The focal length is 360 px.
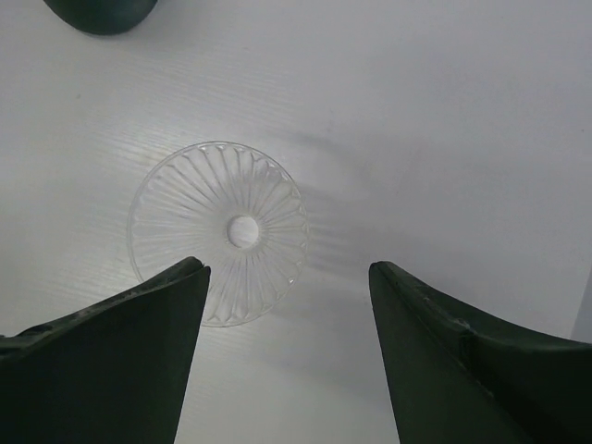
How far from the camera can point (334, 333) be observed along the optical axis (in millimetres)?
265

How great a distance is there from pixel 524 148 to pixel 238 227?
8.44 inches

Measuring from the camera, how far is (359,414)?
0.871 feet

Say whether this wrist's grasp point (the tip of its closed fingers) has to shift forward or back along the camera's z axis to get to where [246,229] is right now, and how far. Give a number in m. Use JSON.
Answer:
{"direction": "forward", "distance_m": 0.116}

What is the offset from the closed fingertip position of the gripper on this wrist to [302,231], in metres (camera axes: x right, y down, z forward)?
(0.009, -0.010, 0.115)

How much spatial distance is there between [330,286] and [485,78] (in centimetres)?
18.7

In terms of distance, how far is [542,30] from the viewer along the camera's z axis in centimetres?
25.8

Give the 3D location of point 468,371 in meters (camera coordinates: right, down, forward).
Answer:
(0.033, 0.028, 0.067)

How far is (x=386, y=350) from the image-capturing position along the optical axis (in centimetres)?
12.4

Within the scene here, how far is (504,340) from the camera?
65 millimetres

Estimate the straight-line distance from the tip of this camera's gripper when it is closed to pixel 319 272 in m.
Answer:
0.119

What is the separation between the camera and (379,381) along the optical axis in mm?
265

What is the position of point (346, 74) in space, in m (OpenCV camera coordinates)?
(0.038, -0.105, 0.263)

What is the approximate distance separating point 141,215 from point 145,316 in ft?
0.653

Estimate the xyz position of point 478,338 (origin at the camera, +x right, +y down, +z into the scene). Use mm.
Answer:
(35, 23, 68)

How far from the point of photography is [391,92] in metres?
0.262

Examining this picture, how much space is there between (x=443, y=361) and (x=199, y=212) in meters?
0.218

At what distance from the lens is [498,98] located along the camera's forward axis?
10.22 inches

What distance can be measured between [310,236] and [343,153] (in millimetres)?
65

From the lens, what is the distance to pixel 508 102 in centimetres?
25.9

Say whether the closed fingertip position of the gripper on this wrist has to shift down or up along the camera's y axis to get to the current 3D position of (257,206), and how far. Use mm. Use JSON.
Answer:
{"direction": "up", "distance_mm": 28}

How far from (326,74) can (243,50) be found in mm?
64
